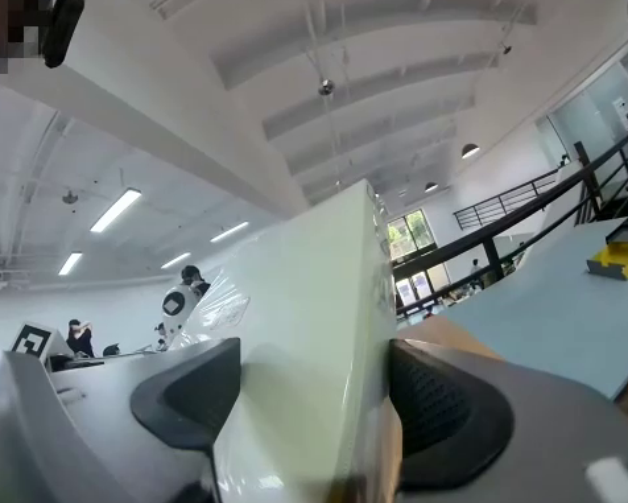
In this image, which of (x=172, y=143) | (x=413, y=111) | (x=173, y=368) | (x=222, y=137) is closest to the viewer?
(x=173, y=368)

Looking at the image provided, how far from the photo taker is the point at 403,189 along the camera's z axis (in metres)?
5.271

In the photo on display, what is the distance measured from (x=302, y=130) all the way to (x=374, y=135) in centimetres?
144.1

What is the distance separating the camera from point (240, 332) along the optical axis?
110 millimetres

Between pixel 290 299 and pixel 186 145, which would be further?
pixel 186 145

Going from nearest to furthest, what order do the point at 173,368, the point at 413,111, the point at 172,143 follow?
1. the point at 173,368
2. the point at 172,143
3. the point at 413,111

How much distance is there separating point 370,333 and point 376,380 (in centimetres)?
2.0

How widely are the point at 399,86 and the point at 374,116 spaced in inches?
25.39

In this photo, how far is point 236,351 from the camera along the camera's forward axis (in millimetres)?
85

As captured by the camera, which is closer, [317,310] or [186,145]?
[317,310]

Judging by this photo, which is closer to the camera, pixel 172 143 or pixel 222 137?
pixel 172 143

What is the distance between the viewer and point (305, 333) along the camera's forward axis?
90 millimetres

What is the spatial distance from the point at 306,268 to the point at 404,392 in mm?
79

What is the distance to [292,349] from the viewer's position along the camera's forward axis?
0.286ft

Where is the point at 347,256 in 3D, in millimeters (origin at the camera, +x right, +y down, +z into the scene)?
(18, 3, 106)

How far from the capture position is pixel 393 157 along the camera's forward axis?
4.114 metres

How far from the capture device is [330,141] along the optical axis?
3126mm

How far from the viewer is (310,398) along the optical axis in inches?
2.60

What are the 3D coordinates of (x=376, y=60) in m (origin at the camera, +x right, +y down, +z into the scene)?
(0.814, -2.425, 1.855)

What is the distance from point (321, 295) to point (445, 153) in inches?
237.13

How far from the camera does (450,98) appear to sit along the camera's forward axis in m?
2.706

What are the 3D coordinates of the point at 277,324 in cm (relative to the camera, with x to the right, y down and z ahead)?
(-1.9, 3.9, 10.2)

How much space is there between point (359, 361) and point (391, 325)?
1.50 inches
